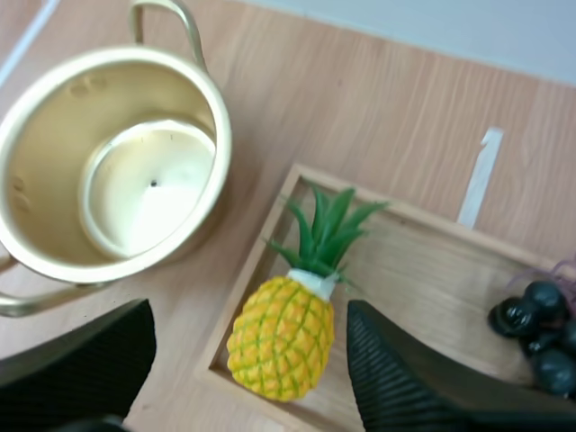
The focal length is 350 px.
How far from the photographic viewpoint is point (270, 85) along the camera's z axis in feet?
1.013

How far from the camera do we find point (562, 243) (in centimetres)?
24.4

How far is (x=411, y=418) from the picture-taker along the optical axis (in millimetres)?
68

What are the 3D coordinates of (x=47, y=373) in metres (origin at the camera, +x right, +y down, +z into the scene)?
(-0.048, 0.030, 0.068)

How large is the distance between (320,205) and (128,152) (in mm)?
186

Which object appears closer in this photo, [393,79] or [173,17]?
[393,79]

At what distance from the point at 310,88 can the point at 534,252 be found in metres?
0.215

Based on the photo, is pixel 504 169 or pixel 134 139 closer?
pixel 504 169

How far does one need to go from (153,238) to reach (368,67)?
232 mm

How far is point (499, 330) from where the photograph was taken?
0.210m

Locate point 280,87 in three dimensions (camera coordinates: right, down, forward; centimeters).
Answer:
(-0.9, -11.6, 30.7)

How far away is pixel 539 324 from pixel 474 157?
0.133 metres

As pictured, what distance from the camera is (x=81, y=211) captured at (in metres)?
0.283

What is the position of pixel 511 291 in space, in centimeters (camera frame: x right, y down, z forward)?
(14.7, 4.8, 23.0)

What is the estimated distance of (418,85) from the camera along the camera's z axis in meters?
0.291

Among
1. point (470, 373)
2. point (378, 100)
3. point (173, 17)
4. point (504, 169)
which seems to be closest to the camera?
point (470, 373)

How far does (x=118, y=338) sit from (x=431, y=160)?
0.250m

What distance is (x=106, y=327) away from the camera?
0.089 m

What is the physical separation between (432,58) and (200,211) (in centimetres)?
23.8

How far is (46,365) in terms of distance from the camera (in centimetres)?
6.8

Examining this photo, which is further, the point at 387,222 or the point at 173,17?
the point at 173,17

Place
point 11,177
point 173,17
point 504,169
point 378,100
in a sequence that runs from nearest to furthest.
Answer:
1. point 11,177
2. point 504,169
3. point 378,100
4. point 173,17

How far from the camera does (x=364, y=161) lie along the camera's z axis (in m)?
0.278
